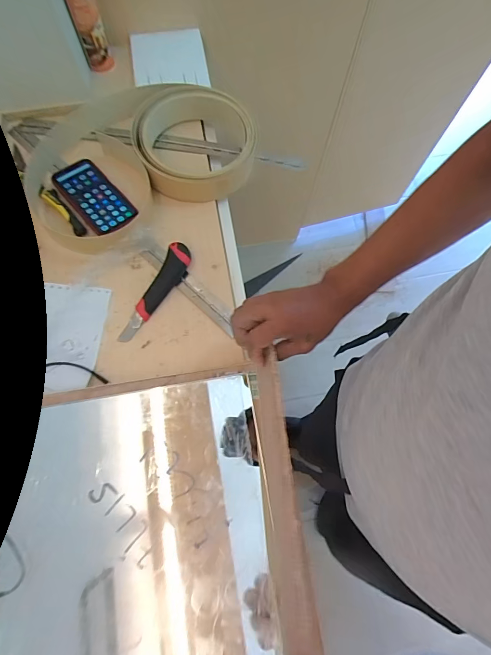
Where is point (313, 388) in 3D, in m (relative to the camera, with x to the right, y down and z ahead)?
(0.247, 0.221, 1.297)

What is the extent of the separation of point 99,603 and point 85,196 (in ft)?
2.84

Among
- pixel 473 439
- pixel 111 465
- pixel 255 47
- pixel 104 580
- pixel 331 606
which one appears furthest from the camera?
pixel 331 606

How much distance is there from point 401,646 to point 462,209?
1.33 m

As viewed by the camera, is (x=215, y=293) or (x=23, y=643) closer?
(x=215, y=293)

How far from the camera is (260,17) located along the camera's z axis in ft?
1.81

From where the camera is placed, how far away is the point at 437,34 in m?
0.88

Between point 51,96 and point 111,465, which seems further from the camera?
point 51,96

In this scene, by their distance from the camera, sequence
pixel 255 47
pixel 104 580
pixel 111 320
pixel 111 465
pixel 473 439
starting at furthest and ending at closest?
1. pixel 104 580
2. pixel 255 47
3. pixel 111 320
4. pixel 111 465
5. pixel 473 439

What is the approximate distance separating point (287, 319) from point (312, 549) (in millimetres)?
1053

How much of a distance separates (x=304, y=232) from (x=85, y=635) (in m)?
1.42

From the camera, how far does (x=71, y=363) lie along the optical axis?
1.707 ft

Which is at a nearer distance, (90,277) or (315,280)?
(90,277)

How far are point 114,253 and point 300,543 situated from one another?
0.49 meters

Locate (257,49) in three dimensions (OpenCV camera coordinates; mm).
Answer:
(22, -503, 646)

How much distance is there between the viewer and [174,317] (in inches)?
21.92

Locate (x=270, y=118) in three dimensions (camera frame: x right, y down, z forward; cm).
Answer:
(6.2, -52.3, 89.2)

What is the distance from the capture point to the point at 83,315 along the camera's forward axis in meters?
0.56

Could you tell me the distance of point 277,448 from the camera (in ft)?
1.26

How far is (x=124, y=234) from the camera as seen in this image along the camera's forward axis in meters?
0.56

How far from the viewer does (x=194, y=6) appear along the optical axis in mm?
549

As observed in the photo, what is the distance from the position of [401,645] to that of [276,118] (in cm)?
155.9

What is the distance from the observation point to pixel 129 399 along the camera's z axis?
0.49 meters
